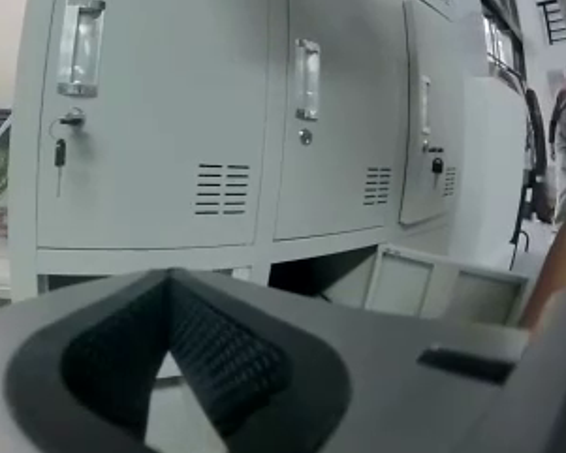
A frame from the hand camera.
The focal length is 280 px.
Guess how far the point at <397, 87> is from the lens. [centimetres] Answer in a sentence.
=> In camera coordinates, the point at <397, 87> has a depth of 48.7 cm.
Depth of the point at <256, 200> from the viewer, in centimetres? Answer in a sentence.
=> Looking through the camera, the point at <256, 200> is about 36.1 cm away.
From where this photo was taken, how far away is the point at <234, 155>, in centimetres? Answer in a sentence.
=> The camera is separated from the point at <234, 155> by 32.3 cm.
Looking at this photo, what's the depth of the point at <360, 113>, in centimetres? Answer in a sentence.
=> Measured from the camera, the point at <360, 113> is 43.7 cm away.
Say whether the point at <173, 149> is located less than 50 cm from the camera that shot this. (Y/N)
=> Y.
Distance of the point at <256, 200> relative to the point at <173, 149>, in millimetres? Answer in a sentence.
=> A string stretched from the point at <173, 149> to the point at <256, 200> would measure 125 mm.
